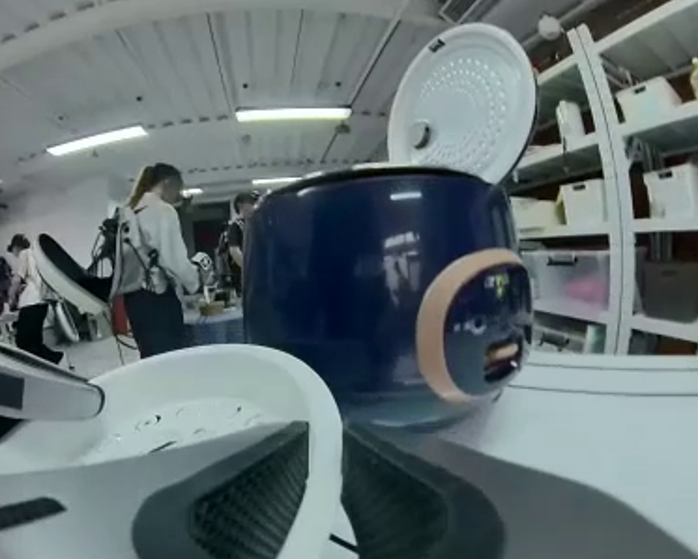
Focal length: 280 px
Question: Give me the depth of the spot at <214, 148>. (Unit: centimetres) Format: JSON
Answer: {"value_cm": 385.8}

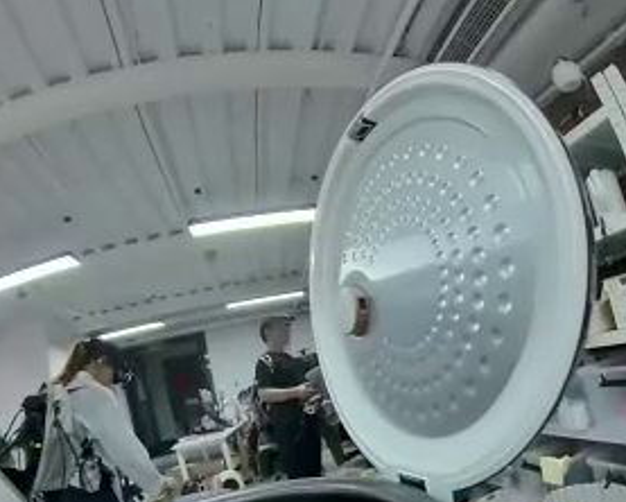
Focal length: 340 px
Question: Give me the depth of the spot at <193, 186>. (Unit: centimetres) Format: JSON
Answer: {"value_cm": 299.8}

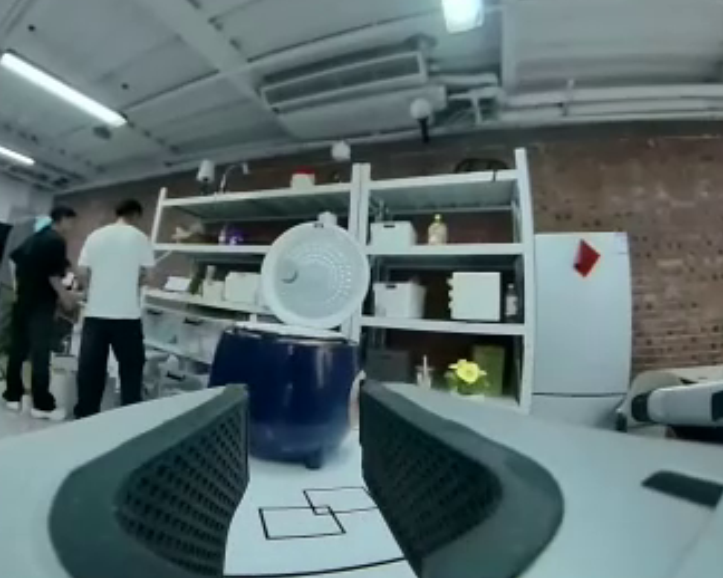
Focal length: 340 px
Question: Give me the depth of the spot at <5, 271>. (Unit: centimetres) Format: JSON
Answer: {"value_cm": 208.8}

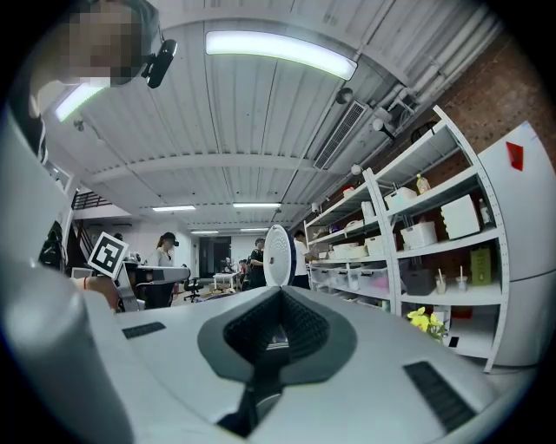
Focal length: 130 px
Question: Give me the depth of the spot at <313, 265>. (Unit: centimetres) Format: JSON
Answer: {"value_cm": 272.1}

